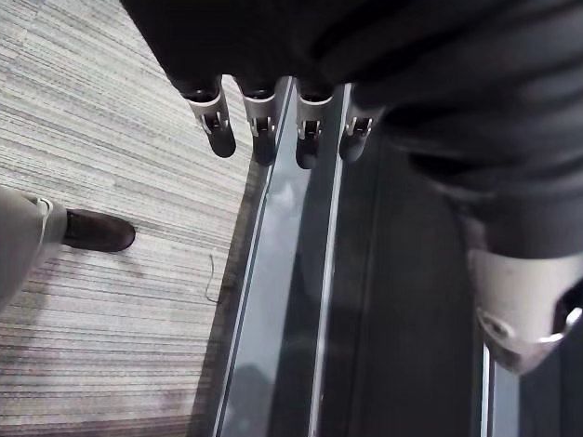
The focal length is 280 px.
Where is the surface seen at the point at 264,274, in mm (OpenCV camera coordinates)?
(-51, 108, 541)

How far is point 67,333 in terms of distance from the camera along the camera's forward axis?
477mm

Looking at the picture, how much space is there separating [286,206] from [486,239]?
20.51 inches

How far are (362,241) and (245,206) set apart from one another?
30.0cm

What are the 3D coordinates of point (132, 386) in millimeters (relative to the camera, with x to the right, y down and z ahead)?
(-290, 307, 513)

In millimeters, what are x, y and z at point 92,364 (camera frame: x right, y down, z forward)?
(-344, 253, 488)

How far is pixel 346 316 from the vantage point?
2.091ft

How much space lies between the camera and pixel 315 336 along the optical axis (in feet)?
1.92

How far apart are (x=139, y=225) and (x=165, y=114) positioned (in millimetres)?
238

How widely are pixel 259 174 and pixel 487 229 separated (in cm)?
63.5

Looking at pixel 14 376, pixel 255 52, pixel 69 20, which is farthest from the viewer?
pixel 69 20

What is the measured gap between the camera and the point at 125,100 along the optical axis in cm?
56.9

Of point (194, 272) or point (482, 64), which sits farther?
point (194, 272)

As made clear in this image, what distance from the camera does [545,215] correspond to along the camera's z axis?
6.5 centimetres

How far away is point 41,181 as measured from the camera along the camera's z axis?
19.08 inches

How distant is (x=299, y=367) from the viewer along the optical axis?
21.81 inches

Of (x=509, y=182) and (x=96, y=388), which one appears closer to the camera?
(x=509, y=182)

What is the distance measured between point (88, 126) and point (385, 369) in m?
0.75

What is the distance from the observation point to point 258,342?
51.5cm

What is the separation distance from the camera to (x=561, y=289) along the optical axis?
7.7cm

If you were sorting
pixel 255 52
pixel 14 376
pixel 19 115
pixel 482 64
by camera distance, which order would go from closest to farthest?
1. pixel 482 64
2. pixel 255 52
3. pixel 14 376
4. pixel 19 115

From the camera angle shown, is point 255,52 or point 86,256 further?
point 86,256

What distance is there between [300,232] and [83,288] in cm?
40.7
